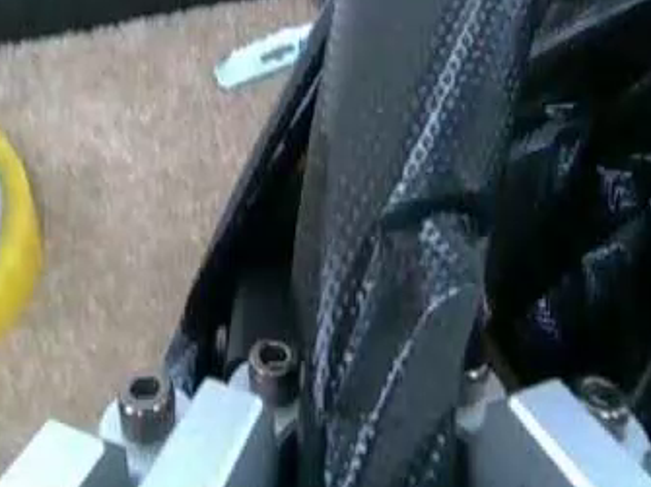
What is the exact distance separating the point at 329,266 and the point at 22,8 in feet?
1.533

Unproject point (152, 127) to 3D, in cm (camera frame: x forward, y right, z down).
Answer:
(48.5, -13.6, -6.9)

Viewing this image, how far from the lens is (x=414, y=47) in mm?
93

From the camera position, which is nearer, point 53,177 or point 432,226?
point 432,226

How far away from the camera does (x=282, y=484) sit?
3.75 inches

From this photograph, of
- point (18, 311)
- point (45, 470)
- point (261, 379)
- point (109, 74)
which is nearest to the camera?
point (45, 470)

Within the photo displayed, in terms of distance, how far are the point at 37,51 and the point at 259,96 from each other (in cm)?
18.2

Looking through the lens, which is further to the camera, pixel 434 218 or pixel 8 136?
pixel 8 136

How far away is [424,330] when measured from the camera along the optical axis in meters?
0.089

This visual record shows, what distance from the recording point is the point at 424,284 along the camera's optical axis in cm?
9.0

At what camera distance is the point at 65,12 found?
48.6cm

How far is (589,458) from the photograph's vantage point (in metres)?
0.077

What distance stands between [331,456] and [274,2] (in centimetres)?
49.6

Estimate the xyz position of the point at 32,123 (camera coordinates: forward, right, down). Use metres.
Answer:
(0.468, -0.227, -0.070)

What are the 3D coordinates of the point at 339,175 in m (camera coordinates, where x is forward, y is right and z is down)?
(0.093, 0.002, -0.007)

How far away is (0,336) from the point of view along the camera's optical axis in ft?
1.338

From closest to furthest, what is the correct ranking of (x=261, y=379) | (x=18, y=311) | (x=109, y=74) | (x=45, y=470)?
(x=45, y=470)
(x=261, y=379)
(x=18, y=311)
(x=109, y=74)

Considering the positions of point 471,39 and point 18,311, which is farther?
point 18,311

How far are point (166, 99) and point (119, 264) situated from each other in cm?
11.4

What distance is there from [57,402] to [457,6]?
37.7 centimetres

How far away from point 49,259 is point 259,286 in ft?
1.188

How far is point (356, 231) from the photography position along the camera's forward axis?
0.298 feet

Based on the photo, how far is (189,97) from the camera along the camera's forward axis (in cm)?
50.1
